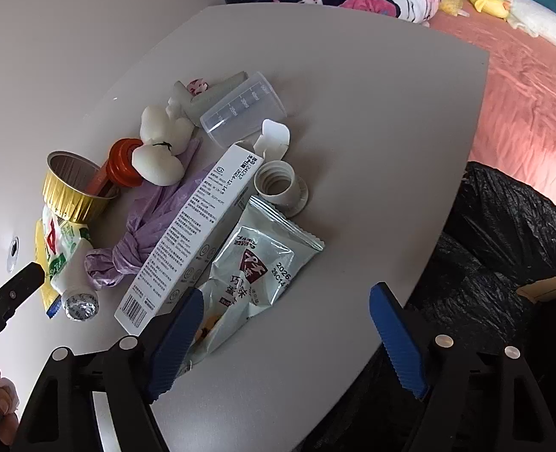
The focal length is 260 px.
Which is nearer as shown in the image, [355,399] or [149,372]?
[149,372]

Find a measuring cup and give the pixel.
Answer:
(238, 113)

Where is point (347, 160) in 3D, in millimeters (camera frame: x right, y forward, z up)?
(47, 170, 44)

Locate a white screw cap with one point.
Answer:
(281, 186)

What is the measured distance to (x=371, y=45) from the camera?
210 millimetres

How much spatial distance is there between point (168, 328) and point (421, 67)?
0.272m

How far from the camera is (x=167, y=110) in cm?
20.8

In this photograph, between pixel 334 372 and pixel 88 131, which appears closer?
pixel 334 372

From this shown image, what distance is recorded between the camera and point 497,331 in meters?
0.298

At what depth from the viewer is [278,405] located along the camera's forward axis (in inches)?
4.97

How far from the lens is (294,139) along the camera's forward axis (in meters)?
0.186

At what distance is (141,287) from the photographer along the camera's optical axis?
0.470ft

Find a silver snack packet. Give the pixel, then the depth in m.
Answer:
(260, 263), 0.147 m

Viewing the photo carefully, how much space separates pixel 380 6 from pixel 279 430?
53.8 cm

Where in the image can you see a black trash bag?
(520,275)

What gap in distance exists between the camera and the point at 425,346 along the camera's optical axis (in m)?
0.065

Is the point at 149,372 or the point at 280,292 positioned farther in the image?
the point at 280,292

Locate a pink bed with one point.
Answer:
[541, 105]

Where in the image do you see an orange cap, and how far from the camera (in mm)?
(125,162), 181 mm

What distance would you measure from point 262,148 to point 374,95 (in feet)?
0.336

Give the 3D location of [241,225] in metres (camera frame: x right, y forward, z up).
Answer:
(-0.020, 0.146, 0.000)

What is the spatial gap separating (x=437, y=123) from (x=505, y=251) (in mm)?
260

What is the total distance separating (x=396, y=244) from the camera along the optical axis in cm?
14.3
